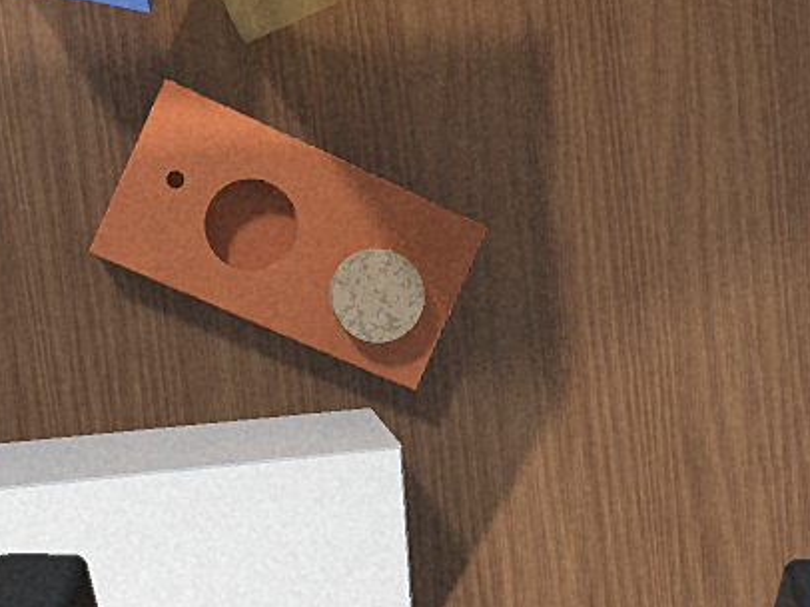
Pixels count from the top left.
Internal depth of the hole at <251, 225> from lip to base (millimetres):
12
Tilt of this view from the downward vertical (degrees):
11
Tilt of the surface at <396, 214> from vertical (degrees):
90
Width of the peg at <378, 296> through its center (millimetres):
29
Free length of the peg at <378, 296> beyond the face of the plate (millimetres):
9
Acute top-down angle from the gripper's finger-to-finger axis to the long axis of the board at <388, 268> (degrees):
24
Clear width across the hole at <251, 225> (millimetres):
29
